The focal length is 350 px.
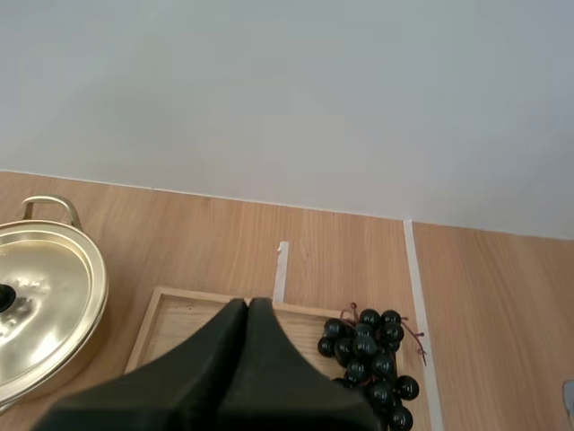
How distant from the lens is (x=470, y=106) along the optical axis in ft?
1.077

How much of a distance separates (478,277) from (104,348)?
43.5 cm

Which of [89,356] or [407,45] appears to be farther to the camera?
[89,356]

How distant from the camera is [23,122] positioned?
0.400m

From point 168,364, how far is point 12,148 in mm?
508

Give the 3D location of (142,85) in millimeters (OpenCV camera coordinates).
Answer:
(-147, -133, 346)

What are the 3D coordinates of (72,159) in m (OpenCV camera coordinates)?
(-0.280, -0.077, 0.444)

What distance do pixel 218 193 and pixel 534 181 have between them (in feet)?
1.270

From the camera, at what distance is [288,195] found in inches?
18.13

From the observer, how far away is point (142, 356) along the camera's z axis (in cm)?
33.1

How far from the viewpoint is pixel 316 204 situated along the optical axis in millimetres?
469

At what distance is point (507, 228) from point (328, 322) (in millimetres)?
303

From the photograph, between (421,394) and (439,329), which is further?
(439,329)

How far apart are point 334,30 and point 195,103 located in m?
0.155

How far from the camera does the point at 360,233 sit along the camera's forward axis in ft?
1.502

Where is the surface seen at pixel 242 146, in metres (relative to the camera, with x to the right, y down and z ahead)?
(-0.053, -0.083, 0.399)

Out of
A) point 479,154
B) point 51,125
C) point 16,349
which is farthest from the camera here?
point 51,125

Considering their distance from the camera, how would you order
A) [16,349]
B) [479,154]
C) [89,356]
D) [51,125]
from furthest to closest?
[51,125] → [479,154] → [89,356] → [16,349]

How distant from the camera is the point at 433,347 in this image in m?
0.375

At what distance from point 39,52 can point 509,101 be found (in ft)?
1.460

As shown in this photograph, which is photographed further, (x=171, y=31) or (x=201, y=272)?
(x=201, y=272)

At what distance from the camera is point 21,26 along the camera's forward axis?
0.307m

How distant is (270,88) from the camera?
1.097 ft
